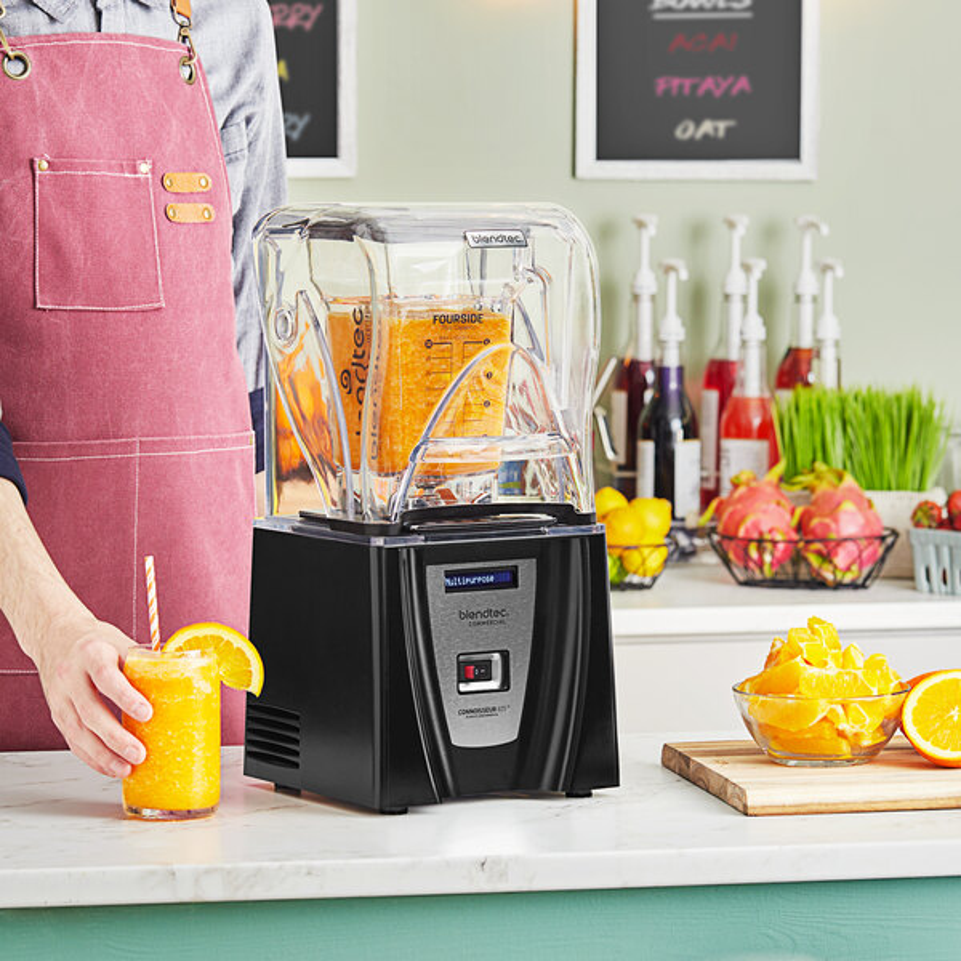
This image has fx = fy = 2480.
Query: Check whether the blender at (428, 506) lies at a greater depth than the wire basket at (804, 561).
1: No
2: Yes
Result: 1
Query: Checking: how far is point (514, 335) from my camera right now?
1: 12.51 m
2: 1.93 m
3: 3.60 m
4: 6.71 m
Result: 2
Query: Depth of point (918, 327) from the viewer?
1: 1.82 m
2: 3.42 m
Result: 2
Query: Is the syrup bottle at (723, 361) farther from the camera than the glass bowl at (820, 726), or is it the other way around?
1: the glass bowl
2: the syrup bottle
Result: 2
Query: How much farther into the scene does point (108, 418) lie than the glass of orange smoothie at (175, 735)?
1: 0.55 m
2: 1.12 m
Result: 1
Query: For the log: distance between the syrup bottle at (723, 361) and the wire basket at (804, 561)?
1: 0.40 m
2: 1.92 m
3: 0.88 m
Result: 1
